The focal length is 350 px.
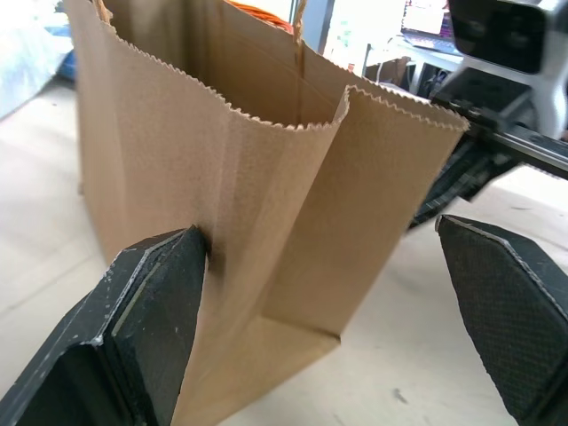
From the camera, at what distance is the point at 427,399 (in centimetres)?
17.6

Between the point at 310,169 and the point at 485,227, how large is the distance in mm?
44

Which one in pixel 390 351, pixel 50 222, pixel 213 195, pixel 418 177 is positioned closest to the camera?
pixel 213 195

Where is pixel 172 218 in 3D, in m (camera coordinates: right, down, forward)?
(-0.034, 0.001, 0.106)

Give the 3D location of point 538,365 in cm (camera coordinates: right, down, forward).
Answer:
(4.4, 2.6, 6.0)

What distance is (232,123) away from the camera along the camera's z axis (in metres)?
0.070

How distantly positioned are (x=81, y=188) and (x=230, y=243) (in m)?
0.238

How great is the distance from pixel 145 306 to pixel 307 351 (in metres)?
0.144

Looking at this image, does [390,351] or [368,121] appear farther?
[390,351]

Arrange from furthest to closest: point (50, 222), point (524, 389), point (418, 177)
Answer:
1. point (50, 222)
2. point (418, 177)
3. point (524, 389)

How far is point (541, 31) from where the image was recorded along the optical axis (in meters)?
0.160

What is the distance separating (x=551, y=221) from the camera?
1.139ft

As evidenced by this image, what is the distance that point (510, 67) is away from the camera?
0.182 meters

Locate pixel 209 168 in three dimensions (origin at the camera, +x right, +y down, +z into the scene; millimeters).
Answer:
(-17, -11, 82)

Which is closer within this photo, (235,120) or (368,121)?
(235,120)

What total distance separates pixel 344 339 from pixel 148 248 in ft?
0.499

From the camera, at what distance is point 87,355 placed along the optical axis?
2.12 inches

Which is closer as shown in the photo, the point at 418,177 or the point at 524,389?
the point at 524,389

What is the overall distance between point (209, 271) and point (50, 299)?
0.153 meters

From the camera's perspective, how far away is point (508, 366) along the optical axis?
6.8cm

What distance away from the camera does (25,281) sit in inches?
7.94

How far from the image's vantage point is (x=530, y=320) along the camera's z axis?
2.45 inches

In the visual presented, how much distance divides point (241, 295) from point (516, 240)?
71mm
